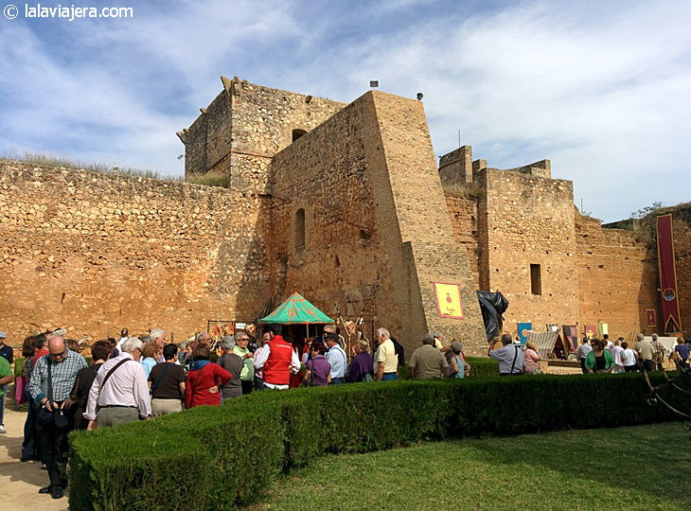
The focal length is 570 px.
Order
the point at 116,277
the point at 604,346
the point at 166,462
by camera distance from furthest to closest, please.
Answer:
the point at 116,277 → the point at 604,346 → the point at 166,462

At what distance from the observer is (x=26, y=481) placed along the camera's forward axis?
6293 mm

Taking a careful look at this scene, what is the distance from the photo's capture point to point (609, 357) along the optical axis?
33.8 feet

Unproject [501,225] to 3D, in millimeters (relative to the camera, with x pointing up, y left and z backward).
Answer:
(941, -4913, -18016)

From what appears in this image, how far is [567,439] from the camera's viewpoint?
299 inches

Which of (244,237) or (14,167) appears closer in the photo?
(14,167)

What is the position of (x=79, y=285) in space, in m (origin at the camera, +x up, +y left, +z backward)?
(-0.84, 7.53, -16.14)

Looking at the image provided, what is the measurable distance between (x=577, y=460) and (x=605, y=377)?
107 inches

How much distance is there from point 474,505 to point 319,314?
9283mm

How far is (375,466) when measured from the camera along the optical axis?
628cm

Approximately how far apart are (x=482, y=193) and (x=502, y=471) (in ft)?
42.6

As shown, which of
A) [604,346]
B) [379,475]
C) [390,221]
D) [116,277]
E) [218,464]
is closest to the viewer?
[218,464]

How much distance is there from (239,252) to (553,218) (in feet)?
34.5

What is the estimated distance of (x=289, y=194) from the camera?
719 inches

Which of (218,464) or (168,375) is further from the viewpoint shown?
(168,375)

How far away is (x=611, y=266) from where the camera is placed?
20.7 metres

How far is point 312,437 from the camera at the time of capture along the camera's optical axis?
6426 millimetres

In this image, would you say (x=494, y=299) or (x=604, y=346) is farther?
(x=494, y=299)

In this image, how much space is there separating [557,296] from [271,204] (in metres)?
9.96

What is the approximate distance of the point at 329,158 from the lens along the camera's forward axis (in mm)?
15867

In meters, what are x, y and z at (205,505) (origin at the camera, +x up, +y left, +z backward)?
(-1.93, 1.08, -4.40)

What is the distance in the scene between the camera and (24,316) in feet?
50.1

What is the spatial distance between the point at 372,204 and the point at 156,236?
7241 mm
